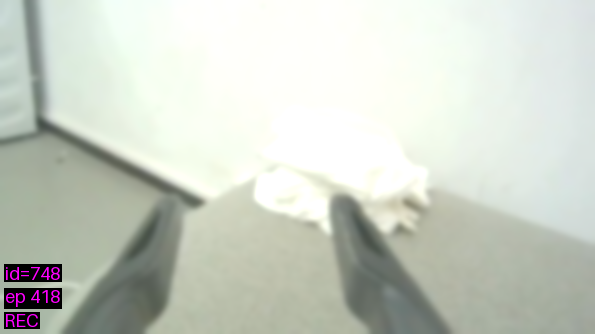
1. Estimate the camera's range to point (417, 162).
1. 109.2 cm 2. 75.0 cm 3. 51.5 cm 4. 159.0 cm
2. 75.0 cm
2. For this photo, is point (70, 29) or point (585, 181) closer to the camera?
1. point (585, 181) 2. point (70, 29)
1. point (585, 181)
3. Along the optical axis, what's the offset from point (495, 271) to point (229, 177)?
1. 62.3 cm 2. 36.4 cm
1. 62.3 cm
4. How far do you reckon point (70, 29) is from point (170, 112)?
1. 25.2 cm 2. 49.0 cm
2. 49.0 cm
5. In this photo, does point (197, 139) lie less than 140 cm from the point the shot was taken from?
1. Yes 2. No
1. Yes
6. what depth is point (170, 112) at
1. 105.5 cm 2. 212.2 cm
1. 105.5 cm
